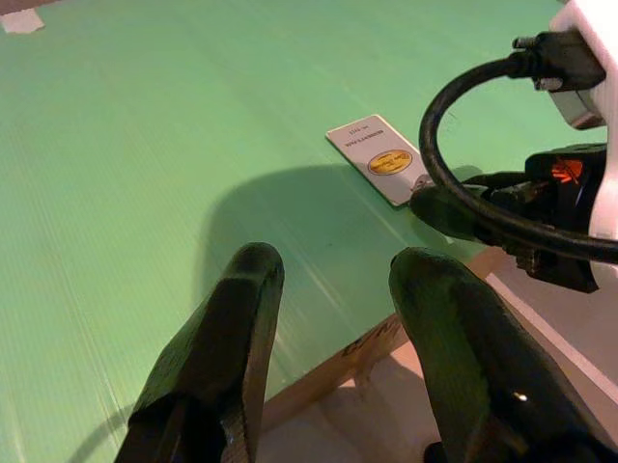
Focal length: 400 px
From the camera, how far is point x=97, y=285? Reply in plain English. 21.1 centimetres from the camera.
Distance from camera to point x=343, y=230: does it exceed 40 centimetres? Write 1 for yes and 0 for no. 0
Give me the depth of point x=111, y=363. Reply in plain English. Somewhere near 18.9 centimetres.
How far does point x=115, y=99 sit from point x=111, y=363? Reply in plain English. I'd say 20.2 centimetres.
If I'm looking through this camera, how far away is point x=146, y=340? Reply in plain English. The camera is 19.6 centimetres from point x=146, y=340.
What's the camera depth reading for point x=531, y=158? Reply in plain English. About 15.6 centimetres from the camera.
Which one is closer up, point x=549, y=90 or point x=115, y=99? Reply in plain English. Point x=549, y=90 sits closer.
